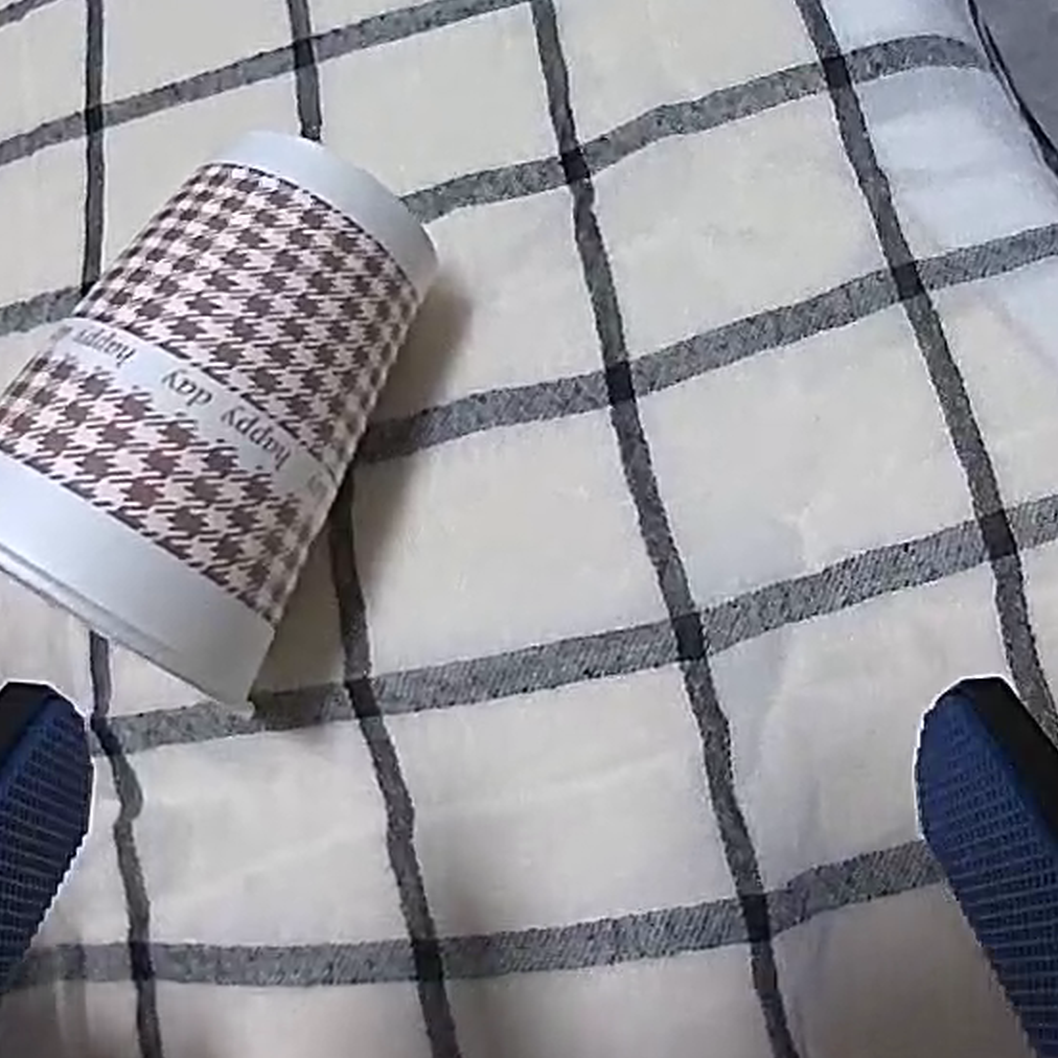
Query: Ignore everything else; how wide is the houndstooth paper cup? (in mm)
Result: About 54 mm
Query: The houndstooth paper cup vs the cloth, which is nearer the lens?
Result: The houndstooth paper cup
